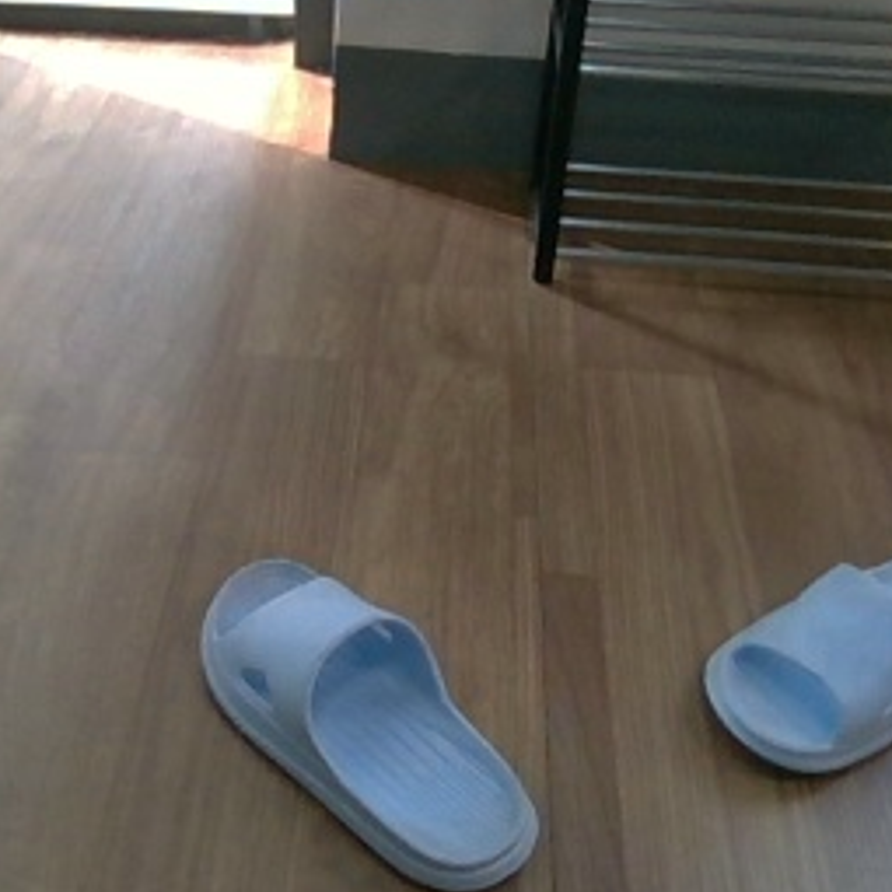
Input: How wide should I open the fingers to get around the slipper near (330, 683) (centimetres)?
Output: Approximately 9.7 cm.
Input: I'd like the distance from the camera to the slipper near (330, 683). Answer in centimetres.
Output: That's 73.7 cm.
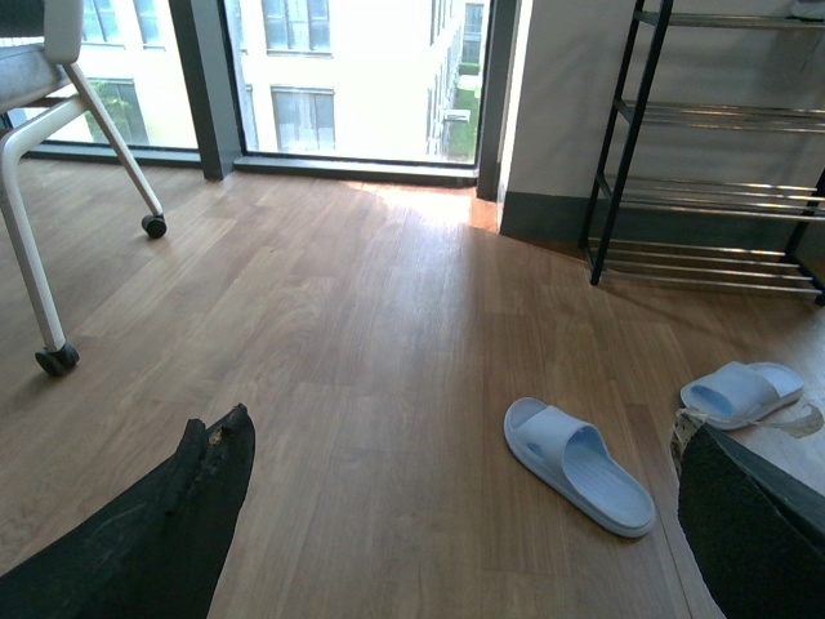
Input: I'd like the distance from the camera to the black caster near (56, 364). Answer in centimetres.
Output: That's 85.2 cm.
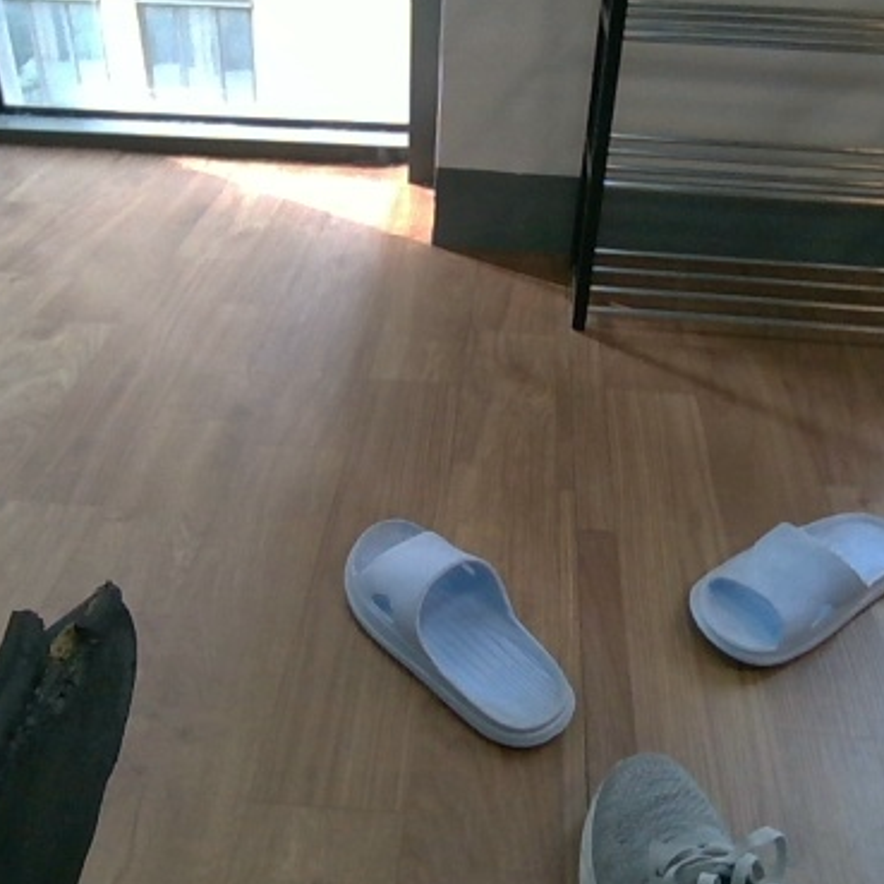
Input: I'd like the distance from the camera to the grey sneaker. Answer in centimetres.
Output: That's 51.2 cm.
